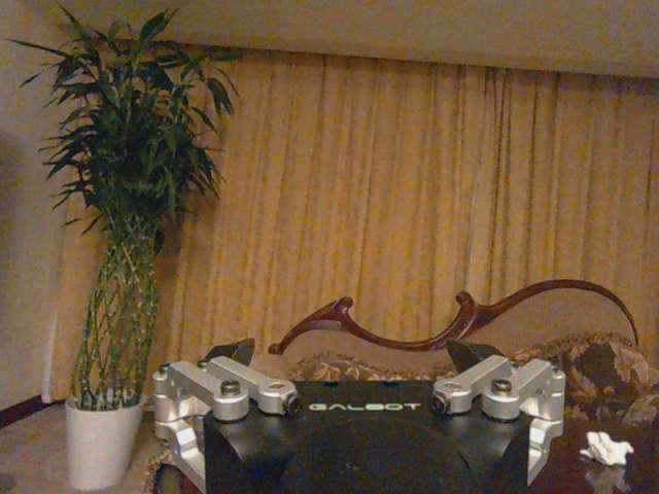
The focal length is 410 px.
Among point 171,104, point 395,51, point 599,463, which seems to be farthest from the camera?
point 395,51

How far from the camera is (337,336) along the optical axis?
6.125ft

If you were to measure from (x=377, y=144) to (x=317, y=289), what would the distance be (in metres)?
0.95

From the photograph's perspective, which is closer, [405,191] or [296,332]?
[296,332]

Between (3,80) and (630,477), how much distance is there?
9.065 ft

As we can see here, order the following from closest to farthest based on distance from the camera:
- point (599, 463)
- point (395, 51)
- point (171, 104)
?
point (599, 463)
point (171, 104)
point (395, 51)

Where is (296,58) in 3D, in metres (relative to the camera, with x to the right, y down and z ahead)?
(-0.215, -1.203, 2.486)

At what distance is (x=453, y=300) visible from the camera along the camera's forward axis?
7.770ft

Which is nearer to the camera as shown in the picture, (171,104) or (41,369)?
(171,104)

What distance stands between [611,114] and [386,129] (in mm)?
1356

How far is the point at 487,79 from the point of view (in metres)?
2.44

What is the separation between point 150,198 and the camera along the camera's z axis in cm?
180.1

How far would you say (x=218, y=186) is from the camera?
242.0 centimetres

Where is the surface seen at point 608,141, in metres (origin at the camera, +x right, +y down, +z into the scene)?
(1.666, -0.669, 2.406)

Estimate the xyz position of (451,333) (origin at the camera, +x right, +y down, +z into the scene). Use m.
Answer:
(0.560, 0.378, 1.873)

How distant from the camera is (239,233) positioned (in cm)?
245.8

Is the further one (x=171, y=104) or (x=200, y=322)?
(x=200, y=322)

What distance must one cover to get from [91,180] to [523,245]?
228.0 cm

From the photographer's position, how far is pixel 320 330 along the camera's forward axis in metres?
1.89

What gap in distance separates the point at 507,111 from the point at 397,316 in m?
1.41

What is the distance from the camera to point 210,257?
2.45m

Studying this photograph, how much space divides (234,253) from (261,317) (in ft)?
1.38

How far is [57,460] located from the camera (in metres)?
1.88
